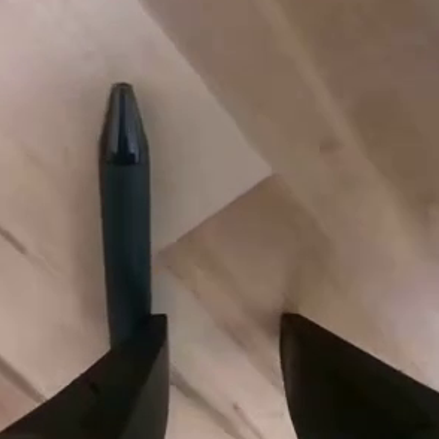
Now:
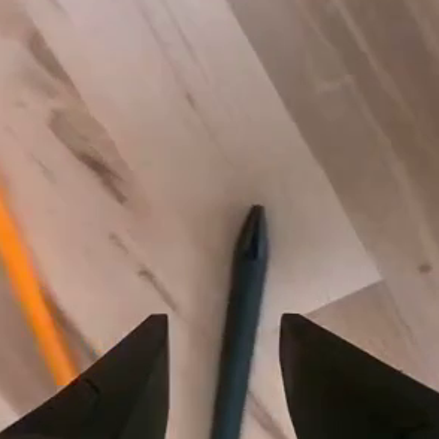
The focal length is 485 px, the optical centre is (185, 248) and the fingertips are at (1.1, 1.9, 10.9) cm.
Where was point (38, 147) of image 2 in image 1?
out of view
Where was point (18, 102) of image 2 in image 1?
out of view
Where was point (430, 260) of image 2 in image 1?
[337, 136]
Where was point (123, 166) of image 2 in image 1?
out of view
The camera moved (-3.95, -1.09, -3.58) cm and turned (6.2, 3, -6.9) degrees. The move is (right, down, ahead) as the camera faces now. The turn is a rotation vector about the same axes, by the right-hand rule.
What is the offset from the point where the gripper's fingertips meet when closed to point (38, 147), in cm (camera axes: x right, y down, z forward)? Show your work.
Same point in image 1: out of view, so can't triangulate
Depth by eye: about 12.8 cm
Right of the camera = (x - centre x) * depth / focal length = (38 - 185) * 12.8 / 485 = -3.9 cm
Down from the camera = (y - centre y) * depth / focal length = (147 - 248) * 12.8 / 485 = -2.7 cm
From the fingertips = (right, down, depth) - fingertips = (-3.9, -2.7, 12.8) - (1.1, 1.9, 10.9) = (-5.0, -4.6, 1.9) cm
Between the fingers? no
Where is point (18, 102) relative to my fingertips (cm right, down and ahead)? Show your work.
Same point in image 1: out of view, so can't triangulate
Depth by eye: about 12.5 cm
Right of the camera = (x - centre x) * depth / focal length = (18 - 185) * 12.5 / 485 = -4.3 cm
Down from the camera = (y - centre y) * depth / focal length = (102 - 248) * 12.5 / 485 = -3.8 cm
From the fingertips = (right, down, depth) - fingertips = (-4.3, -3.8, 12.5) - (1.1, 1.9, 10.9) = (-5.4, -5.7, 1.6) cm
Between the fingers? no
